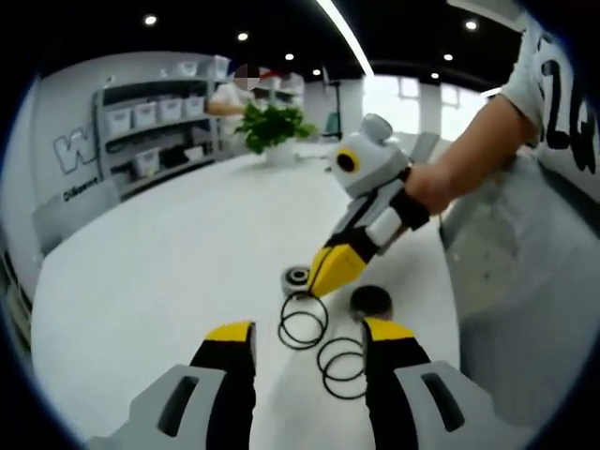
what is distance of the surface at [152, 155] to the camera
=> 161.3 centimeters
What is the direct line distance between the surface at [173, 301] and the surface at [152, 155]?
=> 226.9 centimeters
What's the distance from my viewpoint to the surface at [173, 301]?
=> 19.8 centimeters
What distance separates the surface at [343, 61] from the surface at [214, 282]?
=> 542.2 centimeters
how far away is the surface at [168, 232] from the surface at [186, 187]
=> 45.0 centimeters
